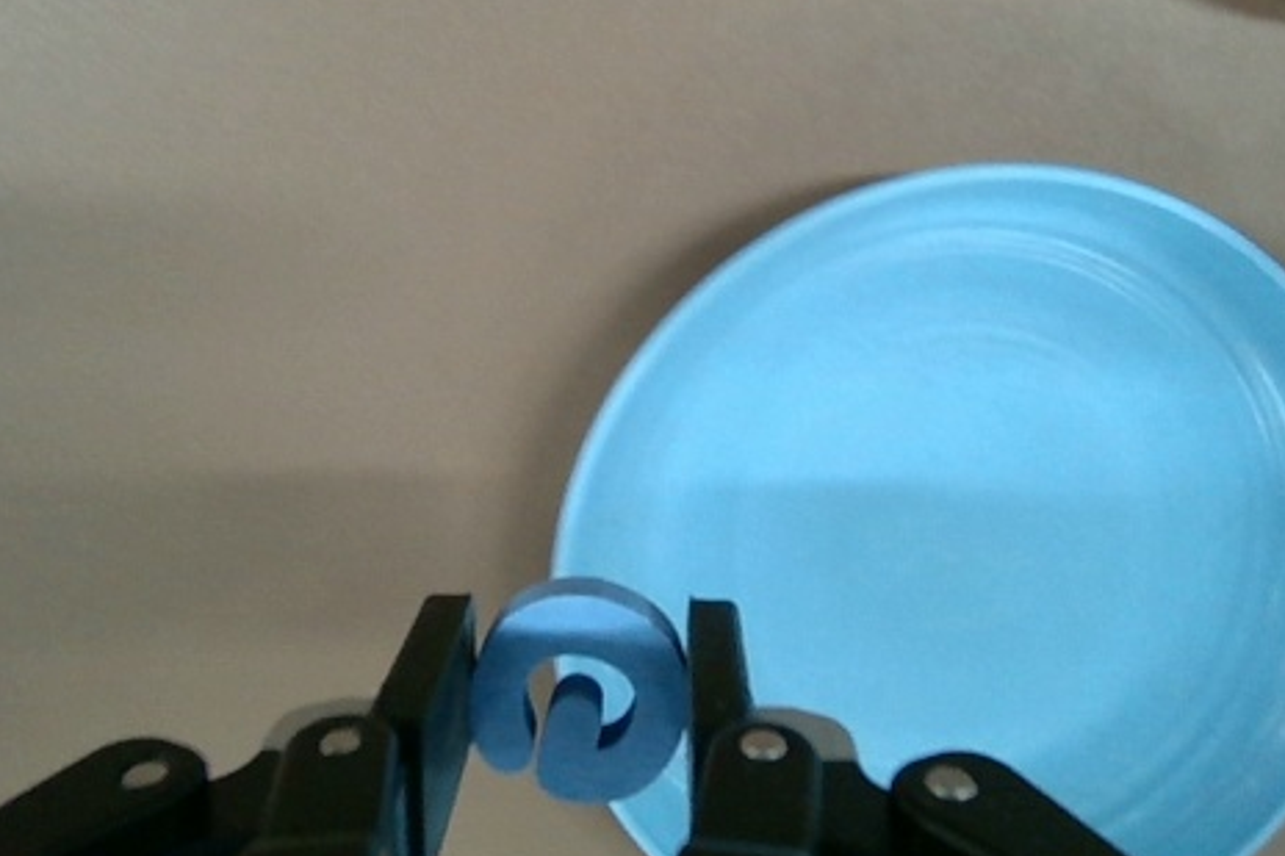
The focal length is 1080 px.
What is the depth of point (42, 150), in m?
0.240
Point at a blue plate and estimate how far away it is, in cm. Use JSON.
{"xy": [1020, 455], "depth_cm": 26.4}
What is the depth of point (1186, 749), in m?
0.275
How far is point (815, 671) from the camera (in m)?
0.269
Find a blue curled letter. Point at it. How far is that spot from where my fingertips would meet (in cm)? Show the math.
Where the fingertips would meet: pixel (578, 692), depth ≈ 16.4 cm
Blue curled letter: pixel (585, 619), depth ≈ 14.9 cm
Ahead = object depth − fingertip depth = 14.9 − 16.4 = -1.5 cm
Right of the fingertips ≈ 0.2 cm
Down from the fingertips ≈ -1.6 cm
Straight-line distance = √(ahead² + right² + down²) = √((-1.5)² + 0.2² + (-1.6)²) = 2.2 cm
